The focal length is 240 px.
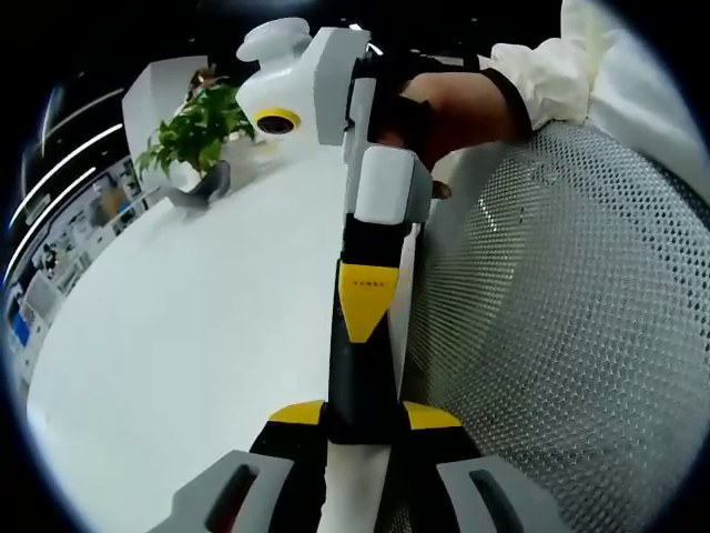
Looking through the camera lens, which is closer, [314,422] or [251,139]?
[314,422]

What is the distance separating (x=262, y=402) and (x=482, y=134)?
22.6cm

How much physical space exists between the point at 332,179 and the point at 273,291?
304mm

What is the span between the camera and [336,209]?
0.312 metres

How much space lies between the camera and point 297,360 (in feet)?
0.492

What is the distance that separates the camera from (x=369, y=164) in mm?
82

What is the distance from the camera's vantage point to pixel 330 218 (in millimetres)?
295

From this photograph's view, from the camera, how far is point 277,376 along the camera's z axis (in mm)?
141

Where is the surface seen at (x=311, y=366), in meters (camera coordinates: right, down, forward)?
(-0.037, 0.053, 0.146)

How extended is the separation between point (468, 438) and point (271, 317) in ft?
0.539

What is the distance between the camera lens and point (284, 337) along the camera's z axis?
165mm

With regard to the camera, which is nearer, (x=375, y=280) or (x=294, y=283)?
(x=375, y=280)

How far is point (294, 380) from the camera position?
5.47 inches

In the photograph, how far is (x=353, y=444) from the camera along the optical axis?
10.5 cm

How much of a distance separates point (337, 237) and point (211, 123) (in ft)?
1.563

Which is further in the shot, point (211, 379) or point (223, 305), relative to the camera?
point (223, 305)

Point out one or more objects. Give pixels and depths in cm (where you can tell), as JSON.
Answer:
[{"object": "potted plant", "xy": [200, 124], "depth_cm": 32.4}, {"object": "white sleeve", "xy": [544, 67]}, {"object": "remote control", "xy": [361, 378], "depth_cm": 11.9}, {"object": "white bench", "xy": [189, 322], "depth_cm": 17.9}]

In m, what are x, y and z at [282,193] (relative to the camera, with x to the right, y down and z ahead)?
(-0.159, -0.173, 0.393)
